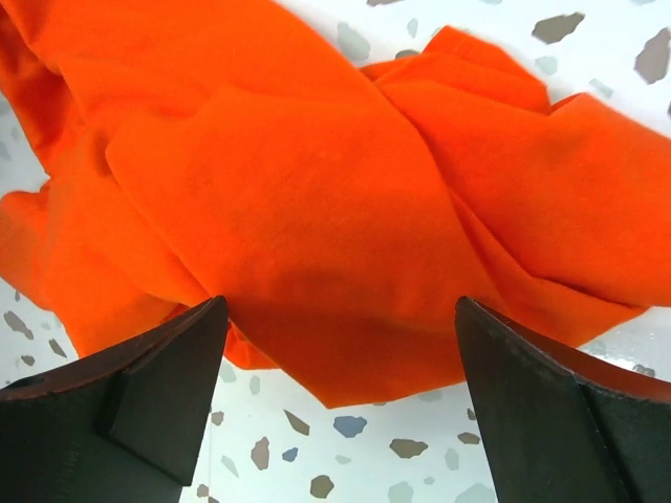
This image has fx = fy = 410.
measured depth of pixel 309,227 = 15.6 centimeters
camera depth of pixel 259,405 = 23.7 centimeters
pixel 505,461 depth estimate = 10.4 centimeters
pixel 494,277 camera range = 15.3 centimeters
